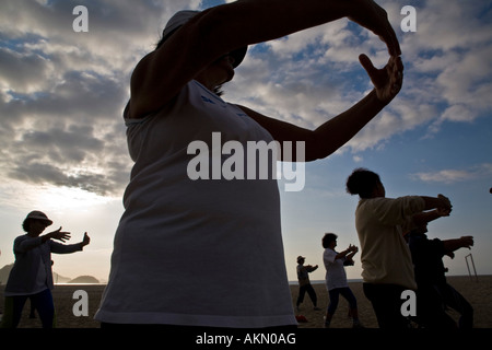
How much is the width of the white t-shirt seen at (196,228)? Measure in m.
=> Approx. 0.43 m
Can you see whether the person in white shirt seen at (387,242) or the white t-shirt seen at (196,228) is farther from the camera?
=> The person in white shirt
Find the distance between the person in dark shirt seen at (437,281) and the camera. Measure in m.
=> Approx. 3.67 m
